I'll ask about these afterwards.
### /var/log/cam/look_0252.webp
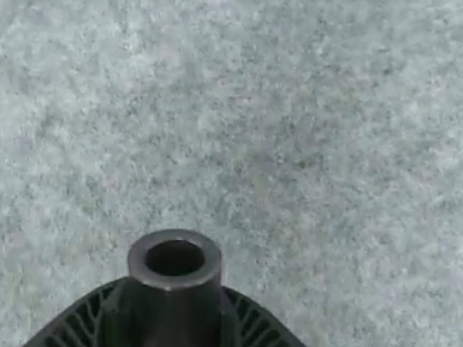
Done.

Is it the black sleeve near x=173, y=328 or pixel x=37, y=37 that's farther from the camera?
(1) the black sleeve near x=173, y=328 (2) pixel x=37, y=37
2
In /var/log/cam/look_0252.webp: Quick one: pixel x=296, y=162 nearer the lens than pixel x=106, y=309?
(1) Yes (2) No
2
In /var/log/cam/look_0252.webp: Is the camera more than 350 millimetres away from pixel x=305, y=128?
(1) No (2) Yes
1
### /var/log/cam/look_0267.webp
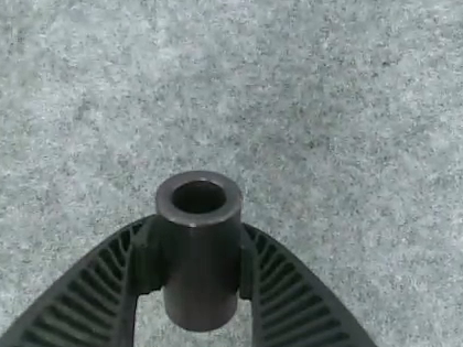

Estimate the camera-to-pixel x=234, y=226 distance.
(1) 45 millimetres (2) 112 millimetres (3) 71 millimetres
2
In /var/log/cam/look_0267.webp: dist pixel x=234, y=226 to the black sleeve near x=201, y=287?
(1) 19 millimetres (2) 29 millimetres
1
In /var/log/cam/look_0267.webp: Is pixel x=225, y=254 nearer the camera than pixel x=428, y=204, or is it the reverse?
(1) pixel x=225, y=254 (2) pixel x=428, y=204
1
